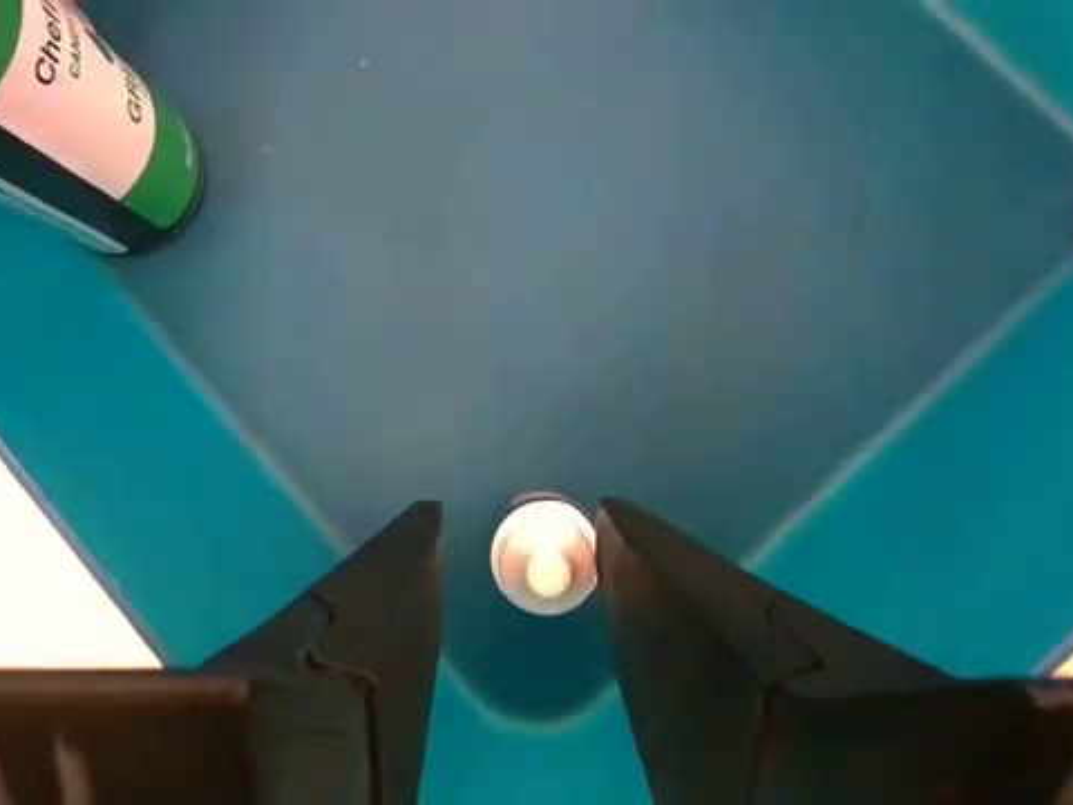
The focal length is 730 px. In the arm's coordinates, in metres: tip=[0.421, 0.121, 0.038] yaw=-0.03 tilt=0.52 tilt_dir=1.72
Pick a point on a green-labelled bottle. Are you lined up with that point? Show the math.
Green-labelled bottle: at (10, 101)
Spot straight below the gripper: (525, 535)
Offset right in the picture ≈ -0.072 m
Offset up in the picture ≈ 0.061 m
Picture right, in the arm's axes = (cos(yaw), sin(yaw)) = (cos(-0.03), sin(-0.03)) = (1.000, -0.030)
Picture up, in the arm's axes = (-sin(yaw), cos(yaw)) = (0.030, 1.000)
Move = offset right × picture right + offset up × picture up = -0.072 × (1.000, -0.030) + 0.061 × (0.030, 1.000) = (-0.070, 0.063) m
New position = tip + move = (0.421, 0.121) + (-0.070, 0.063) = (0.351, 0.184) m
Distance to move = √((-0.070)² + 0.063²) = 0.094 m
Lined up (within 0.02 m)? 0.094 ≥ 0.02, so no
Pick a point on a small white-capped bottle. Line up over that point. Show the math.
Small white-capped bottle: at (542, 555)
Spot straight below the gripper: (525, 535)
Offset right in the picture ≈ 0.002 m
Offset up in the picture ≈ -0.003 m
Picture right, in the arm's axes = (cos(yaw), sin(yaw)) = (cos(-0.03), sin(-0.03)) = (1.000, -0.030)
Picture up, in the arm's axes = (-sin(yaw), cos(yaw)) = (0.030, 1.000)
Move = offset right × picture right + offset up × picture up = 0.002 × (1.000, -0.030) + (-0.003) × (0.030, 1.000) = (0.002, -0.003) m
New position = tip + move = (0.421, 0.121) + (0.002, -0.003) = (0.423, 0.118) m
Distance to move = √(0.002² + (-0.003)²) = 0.004 m
Lined up before moving (within 0.02 m)? 0.004 < 0.02, so yes
